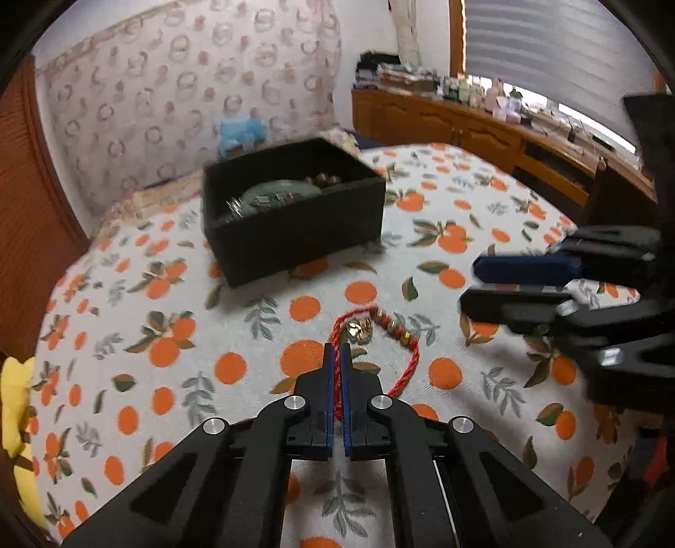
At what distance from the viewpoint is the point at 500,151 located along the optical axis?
0.99 metres

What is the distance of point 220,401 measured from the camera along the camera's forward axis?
0.13 meters

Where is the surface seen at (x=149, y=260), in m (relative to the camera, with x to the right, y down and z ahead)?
(-0.187, -0.026, 0.210)

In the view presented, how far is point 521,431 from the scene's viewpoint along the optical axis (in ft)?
0.34

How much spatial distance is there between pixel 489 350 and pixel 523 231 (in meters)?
0.17

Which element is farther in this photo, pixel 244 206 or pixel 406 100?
pixel 406 100

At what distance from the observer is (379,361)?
0.14m

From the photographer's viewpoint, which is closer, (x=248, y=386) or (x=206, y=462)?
(x=206, y=462)

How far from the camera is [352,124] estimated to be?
6.516 ft

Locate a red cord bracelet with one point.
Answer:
[406, 337]

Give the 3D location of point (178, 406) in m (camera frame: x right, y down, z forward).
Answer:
(-0.095, 0.072, 0.122)

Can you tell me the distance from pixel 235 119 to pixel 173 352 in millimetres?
2029

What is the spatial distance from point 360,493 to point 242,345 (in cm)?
11.0

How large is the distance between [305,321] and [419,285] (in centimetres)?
8.4

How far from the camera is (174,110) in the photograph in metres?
1.25

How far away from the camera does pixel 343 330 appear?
157mm

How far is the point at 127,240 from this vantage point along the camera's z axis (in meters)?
0.24

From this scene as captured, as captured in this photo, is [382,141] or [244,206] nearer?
[244,206]

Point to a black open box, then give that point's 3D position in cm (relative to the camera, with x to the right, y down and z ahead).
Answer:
[295,211], at (-2.6, -4.8, 15.8)

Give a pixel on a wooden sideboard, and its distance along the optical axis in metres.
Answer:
(485,127), 0.989 metres
